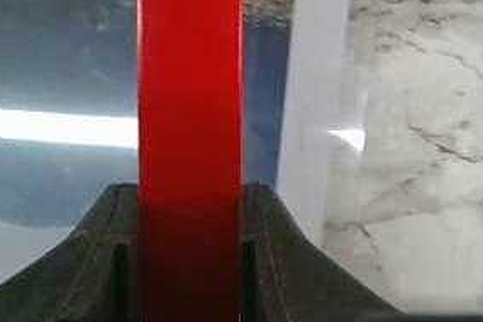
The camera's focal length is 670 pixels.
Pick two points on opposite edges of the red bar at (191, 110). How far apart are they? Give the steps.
True span ≈ 1.8 cm
Opposite edges: (139, 110), (239, 110)
Span in pixels = 239 - 139 = 100 px
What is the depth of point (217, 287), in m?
0.127
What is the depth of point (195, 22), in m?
0.117
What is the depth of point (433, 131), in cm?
21.6
